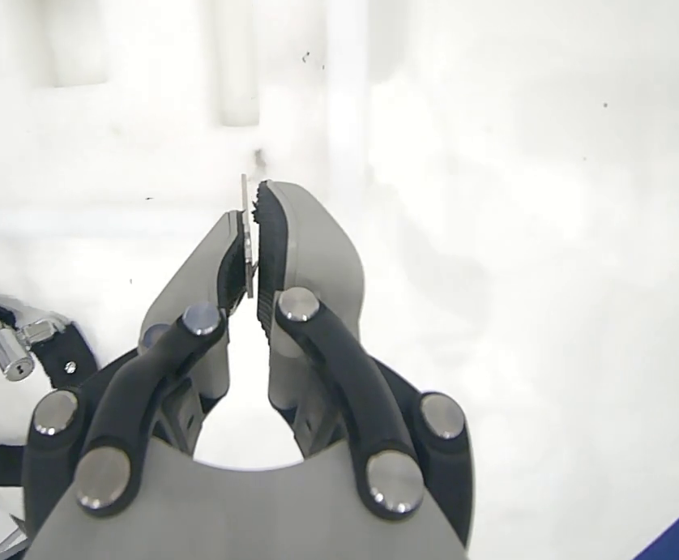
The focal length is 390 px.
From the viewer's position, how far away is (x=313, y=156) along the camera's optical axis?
170mm

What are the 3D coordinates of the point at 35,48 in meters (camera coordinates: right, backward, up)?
(-0.149, -0.148, 0.112)

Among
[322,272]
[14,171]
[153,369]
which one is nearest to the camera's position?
[153,369]

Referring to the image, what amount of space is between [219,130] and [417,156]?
0.337 feet

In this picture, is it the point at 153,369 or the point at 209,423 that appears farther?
the point at 209,423

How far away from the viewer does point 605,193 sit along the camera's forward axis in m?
0.211

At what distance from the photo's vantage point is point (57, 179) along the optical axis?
0.573 feet

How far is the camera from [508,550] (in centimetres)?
34.4

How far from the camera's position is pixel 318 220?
10.5 centimetres

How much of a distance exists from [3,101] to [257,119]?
0.449ft

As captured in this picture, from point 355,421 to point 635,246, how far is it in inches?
8.67

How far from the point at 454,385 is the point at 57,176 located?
0.868 feet

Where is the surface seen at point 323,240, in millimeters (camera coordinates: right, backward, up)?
(-5, -101, 10)

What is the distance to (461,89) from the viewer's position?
18.6 centimetres

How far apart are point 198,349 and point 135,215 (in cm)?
13.4

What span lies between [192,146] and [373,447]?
0.154 m

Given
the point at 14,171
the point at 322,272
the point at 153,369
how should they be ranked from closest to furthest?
the point at 153,369
the point at 322,272
the point at 14,171

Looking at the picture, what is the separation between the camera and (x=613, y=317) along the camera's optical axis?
24.5cm

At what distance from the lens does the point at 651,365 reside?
259mm

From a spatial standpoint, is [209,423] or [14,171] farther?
[209,423]

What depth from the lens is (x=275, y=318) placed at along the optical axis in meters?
0.084

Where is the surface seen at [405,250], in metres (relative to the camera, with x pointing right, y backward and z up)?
(0.035, -0.227, 0.017)

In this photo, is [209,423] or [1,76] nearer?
[1,76]
